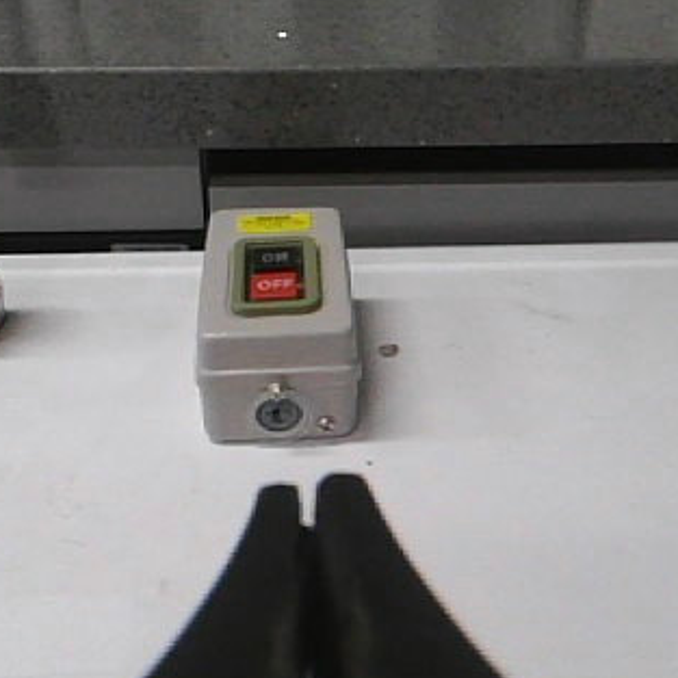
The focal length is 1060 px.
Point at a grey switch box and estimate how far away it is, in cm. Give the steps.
Pixel: (276, 321)
Edge pixels: (198, 324), (354, 324)
Span in pixels = 354 - 198 = 156 px
Real span ≈ 5.5 cm
Depth = focal length * real span / span in pixels = 1060 * 5.5 / 156 = 37.4 cm
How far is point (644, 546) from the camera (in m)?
0.346
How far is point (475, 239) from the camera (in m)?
0.533
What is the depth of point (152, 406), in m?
0.416
